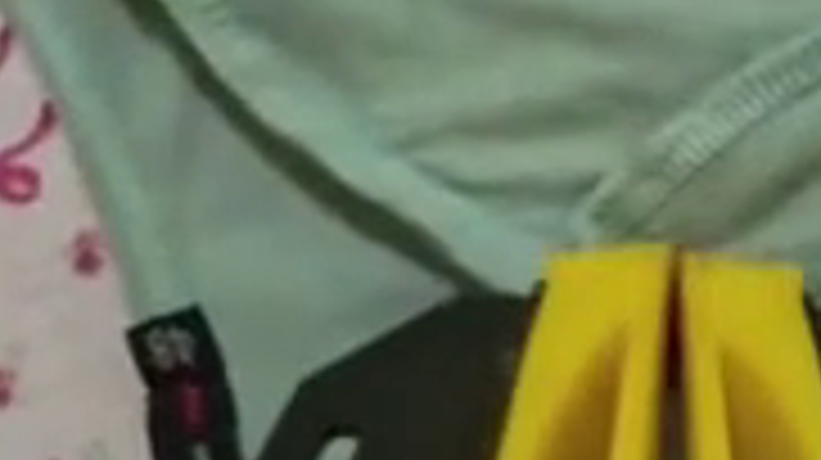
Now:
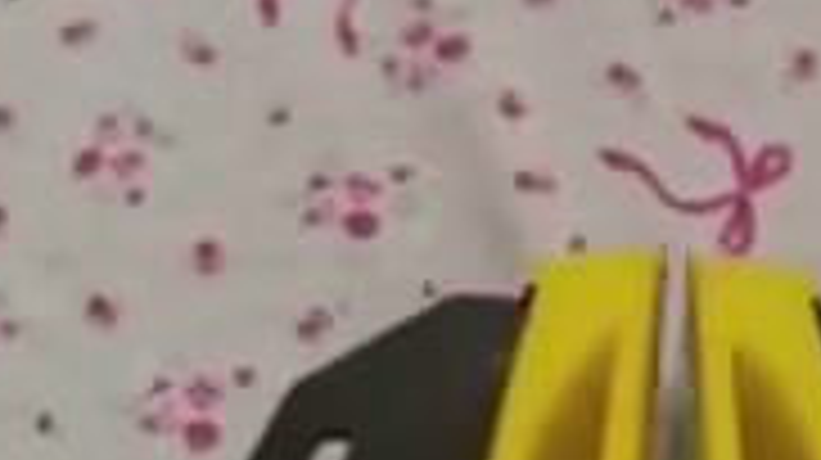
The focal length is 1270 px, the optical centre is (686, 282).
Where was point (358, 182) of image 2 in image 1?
out of view
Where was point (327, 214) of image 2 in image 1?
out of view
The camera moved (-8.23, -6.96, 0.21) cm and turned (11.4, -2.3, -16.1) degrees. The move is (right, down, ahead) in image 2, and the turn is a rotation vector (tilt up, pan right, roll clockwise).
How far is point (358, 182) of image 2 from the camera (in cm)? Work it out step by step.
In image 1: out of view, so can't triangulate
Depth by eye ~ 20.1 cm
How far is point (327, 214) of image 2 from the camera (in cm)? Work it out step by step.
In image 1: out of view, so can't triangulate
Depth by eye ~ 19.8 cm
